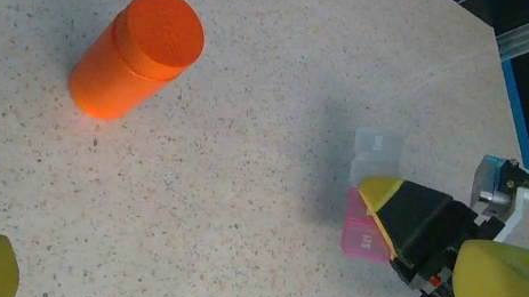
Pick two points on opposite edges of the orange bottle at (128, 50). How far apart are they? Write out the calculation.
Physical size ≈ 4.7 cm
Edges: (107, 29), (163, 85)
Size in the image = sqrt((163 - 107)^2 + (85 - 29)^2) = 79 px
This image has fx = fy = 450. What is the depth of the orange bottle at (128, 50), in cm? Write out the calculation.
Distance from the camera = focal length * physical size / size in the image = 450 * 4.7 / 79 = 26.8 cm
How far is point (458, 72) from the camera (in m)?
0.700
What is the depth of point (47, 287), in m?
0.278
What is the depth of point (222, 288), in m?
0.348
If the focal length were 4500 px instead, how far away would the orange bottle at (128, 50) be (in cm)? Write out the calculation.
Distance from the camera = focal length * physical size / size in the image = 4500 * 4.7 / 79 = 267.7 cm
